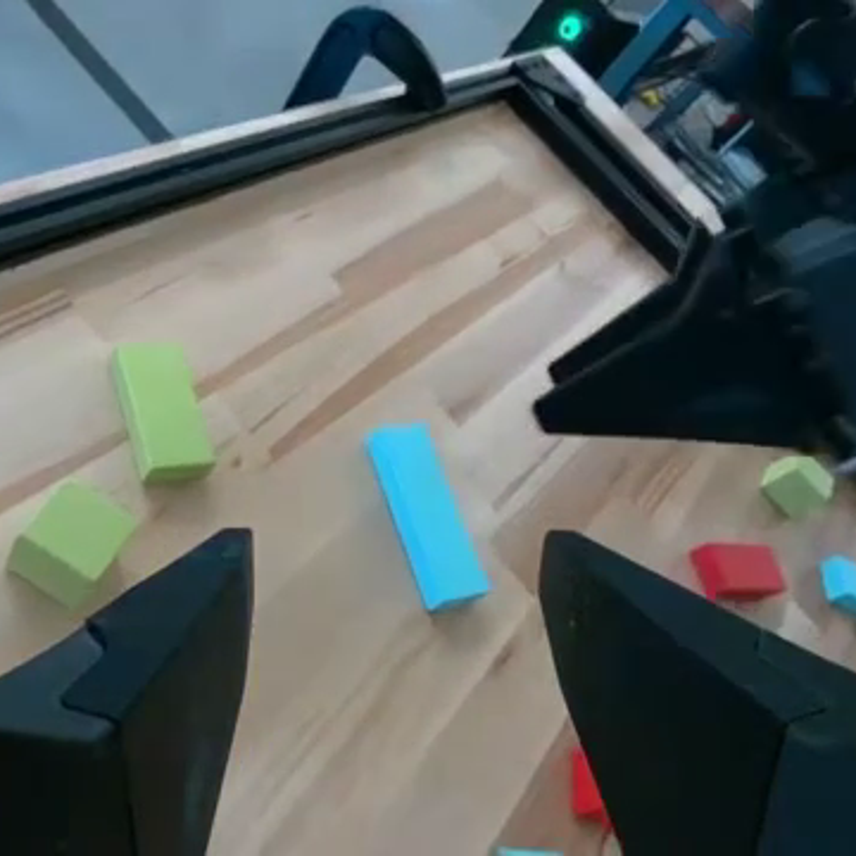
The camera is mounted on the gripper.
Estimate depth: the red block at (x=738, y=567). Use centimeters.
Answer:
45.6 cm from the camera.
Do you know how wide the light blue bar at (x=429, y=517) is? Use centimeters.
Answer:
3.3 cm
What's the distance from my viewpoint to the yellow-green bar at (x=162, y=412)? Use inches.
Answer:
Close to 12.7 in.
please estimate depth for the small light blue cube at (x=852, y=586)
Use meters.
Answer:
I'd say 0.504 m.
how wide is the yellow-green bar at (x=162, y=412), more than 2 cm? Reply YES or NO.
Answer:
YES
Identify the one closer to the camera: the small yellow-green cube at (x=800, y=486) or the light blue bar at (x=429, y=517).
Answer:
The light blue bar is closest.
